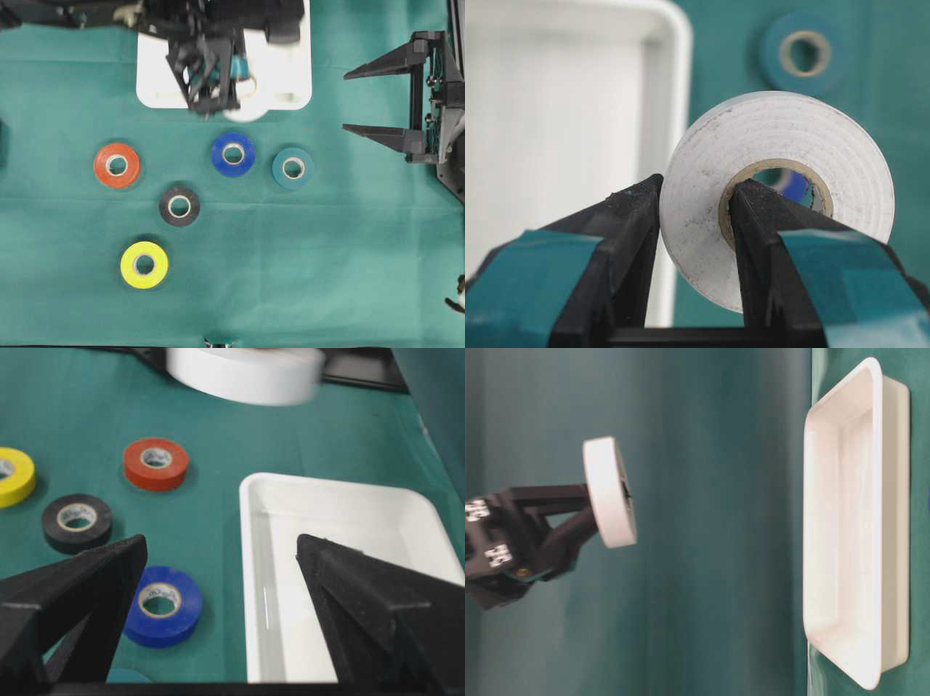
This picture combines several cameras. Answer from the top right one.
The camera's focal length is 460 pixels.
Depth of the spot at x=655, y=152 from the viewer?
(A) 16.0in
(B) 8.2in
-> A
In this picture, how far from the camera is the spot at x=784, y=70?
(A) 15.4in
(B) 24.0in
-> A
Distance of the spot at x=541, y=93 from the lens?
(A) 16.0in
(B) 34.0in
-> A
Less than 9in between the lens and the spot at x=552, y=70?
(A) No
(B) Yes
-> A
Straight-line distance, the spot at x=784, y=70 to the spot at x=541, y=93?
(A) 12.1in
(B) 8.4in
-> B
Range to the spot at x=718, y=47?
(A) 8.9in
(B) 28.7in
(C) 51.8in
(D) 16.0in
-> D
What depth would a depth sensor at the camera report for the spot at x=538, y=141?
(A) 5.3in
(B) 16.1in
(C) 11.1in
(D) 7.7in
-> B
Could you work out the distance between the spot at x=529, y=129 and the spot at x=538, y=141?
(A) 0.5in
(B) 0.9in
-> A
